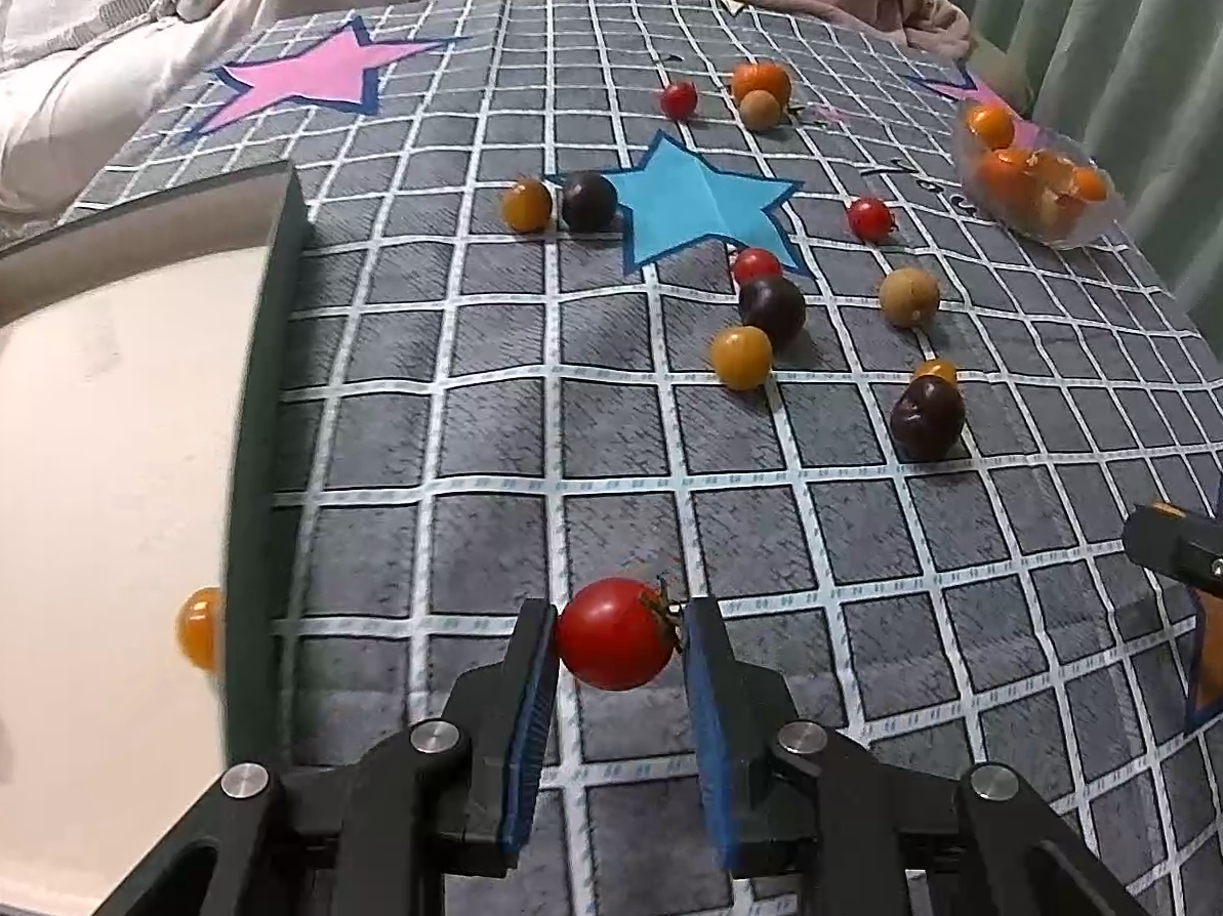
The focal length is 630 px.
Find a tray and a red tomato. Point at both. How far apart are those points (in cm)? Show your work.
Tray: pixel (76, 468), depth ≈ 17.2 cm
Red tomato: pixel (616, 639), depth ≈ 11.0 cm
Offset in the image plane ≈ 20.5 cm
Depth offset = 17.2 - 11.0 = 6.2 cm
Straight-line distance = √(offset in the image plane² + depth offset²) = √(20.5² + 6.2²) = 21.4 cm
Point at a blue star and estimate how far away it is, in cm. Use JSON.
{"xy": [679, 200], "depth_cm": 28.8}
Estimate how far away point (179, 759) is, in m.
0.128
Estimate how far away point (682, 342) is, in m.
0.233
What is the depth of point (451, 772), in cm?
7.4
